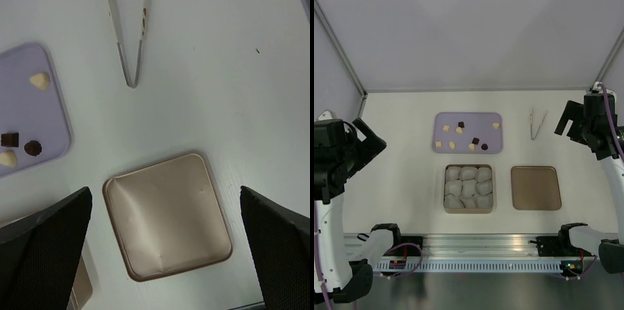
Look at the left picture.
Aligning the TCP with the purple tray seen at <18, 107> requires a shift to the left.
The lateral move that lines the hand up with the box seen at <84, 283> is 141 mm to the left.
The distance between the lens and the box seen at <84, 283> is 439 mm.
